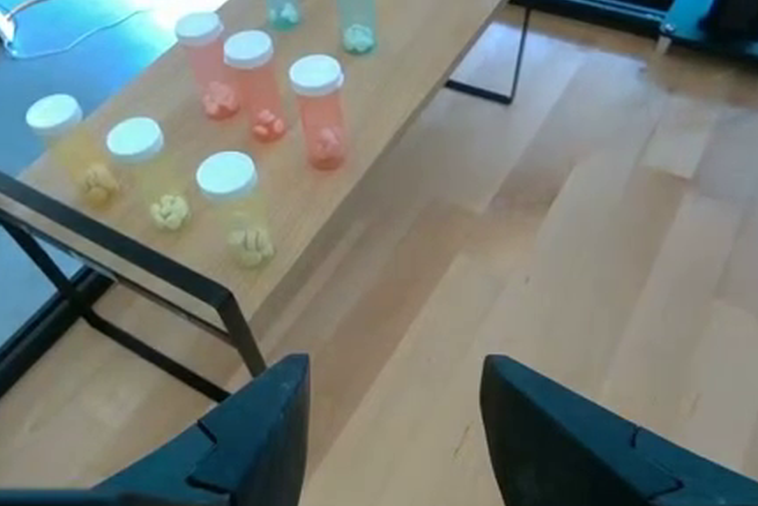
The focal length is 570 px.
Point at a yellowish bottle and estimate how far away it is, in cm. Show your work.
Position in the image: (134, 141)
Edge pixels: (125, 120), (174, 230)
Apparent span = sqrt((174 - 125)^2 + (230 - 120)^2) = 120 px
Real span: about 6.3 cm
Depth = focal length * real span / apparent span = 570 * 6.3 / 120 = 29.9 cm
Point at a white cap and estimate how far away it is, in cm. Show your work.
Position in the image: (249, 48)
Edge pixels: (224, 49), (272, 49)
Apparent span = 272 - 224 = 48 px
Real span: about 2.7 cm
Depth = focal length * real span / apparent span = 570 * 2.7 / 48 = 32.1 cm
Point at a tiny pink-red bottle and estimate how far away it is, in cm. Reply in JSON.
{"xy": [198, 27], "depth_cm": 33.8}
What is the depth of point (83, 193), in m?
0.333
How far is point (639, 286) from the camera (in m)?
0.447
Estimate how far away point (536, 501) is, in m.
0.084
